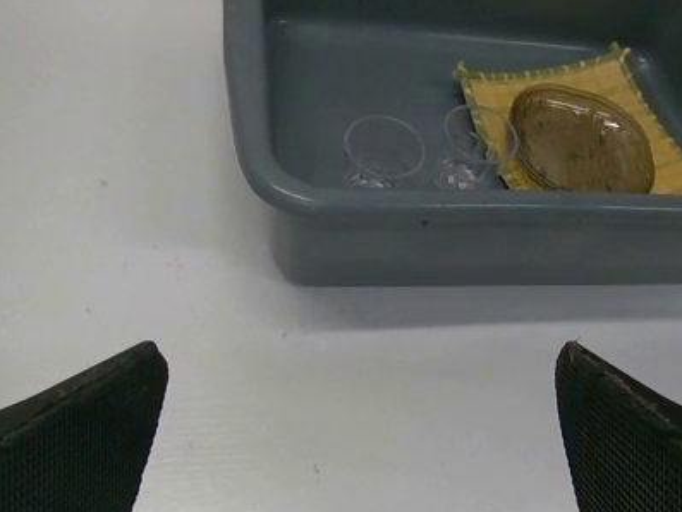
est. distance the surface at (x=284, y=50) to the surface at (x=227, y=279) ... 259 mm.
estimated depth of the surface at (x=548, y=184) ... 602 mm.
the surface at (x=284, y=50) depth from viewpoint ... 659 mm.
